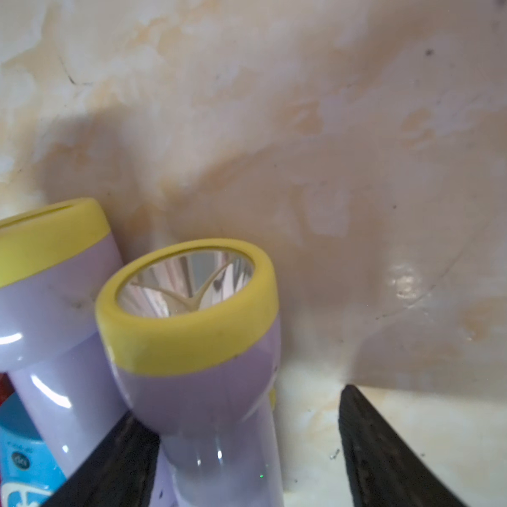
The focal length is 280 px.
how far is the hand from the outer lilac flashlight at (201, 350) at the finger tips
Answer: around 1.9 in
